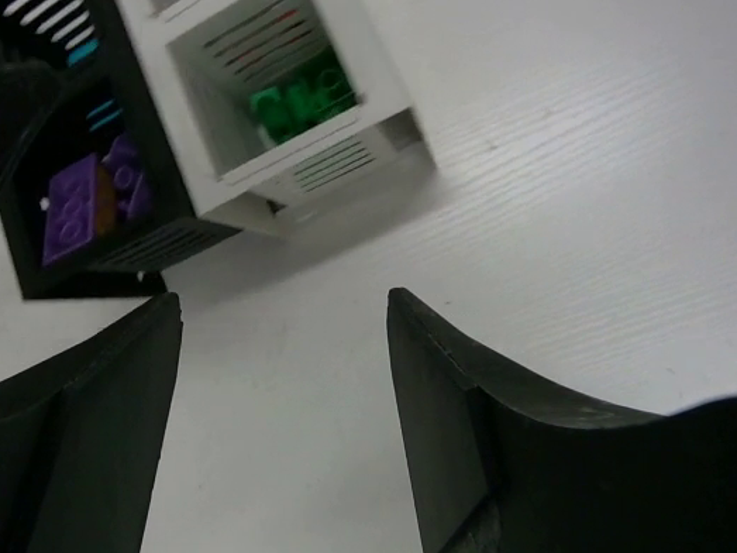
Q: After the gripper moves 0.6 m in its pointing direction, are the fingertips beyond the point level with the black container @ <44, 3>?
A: Yes.
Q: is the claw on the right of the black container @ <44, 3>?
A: Yes.
